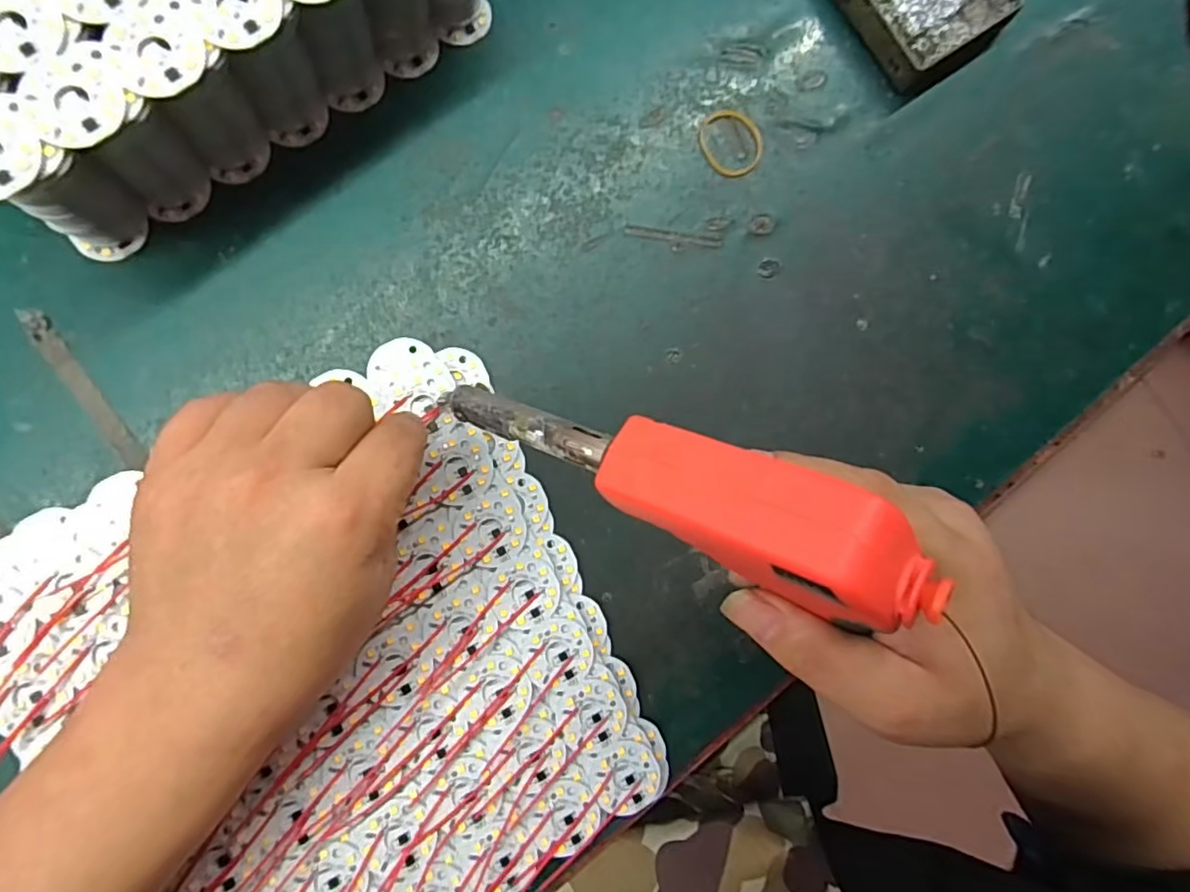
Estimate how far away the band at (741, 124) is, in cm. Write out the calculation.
Endpoints: (730, 108), (730, 178)
Physical size ≈ 3.5 cm
Apparent size = 178 - 108 = 70 px
Focal length ≈ 630 px
Distance = focal length × physical size / apparent size = 630 × 3.5 / 70 = 31.5 cm
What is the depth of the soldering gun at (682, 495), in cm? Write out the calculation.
Endpoints: (458, 386), (941, 616)
Physical size ≈ 16.8 cm
Apparent size = √((941 - 458)² + (616 - 386)²) = 535 px
Distance = focal length × physical size / apparent size = 630 × 16.8 / 535 = 19.8 cm
